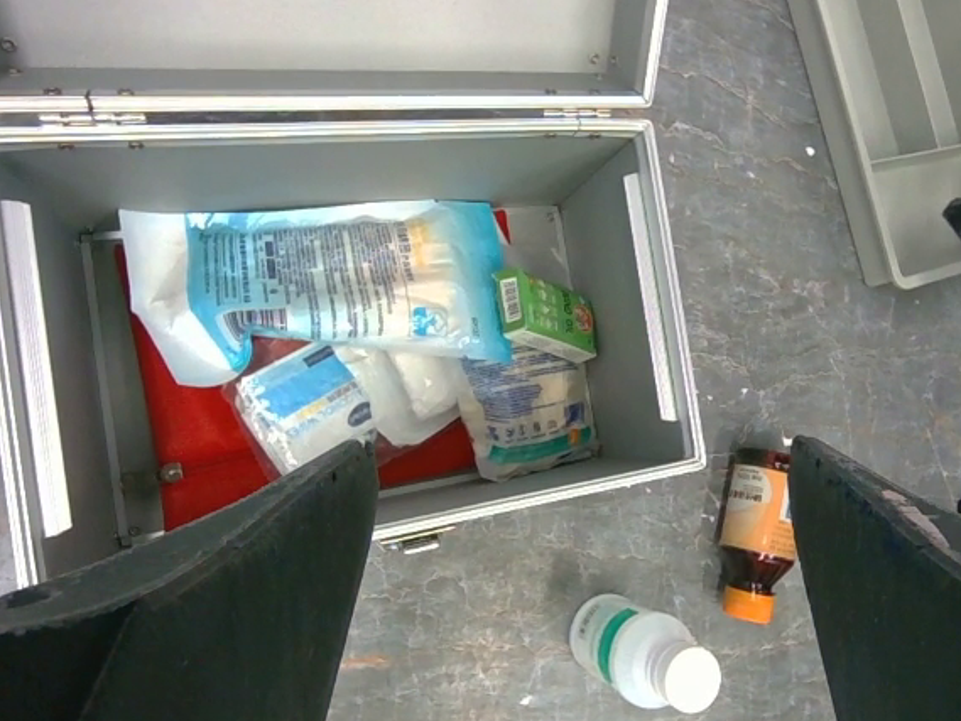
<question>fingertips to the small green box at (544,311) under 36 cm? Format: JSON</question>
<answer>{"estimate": true}</answer>
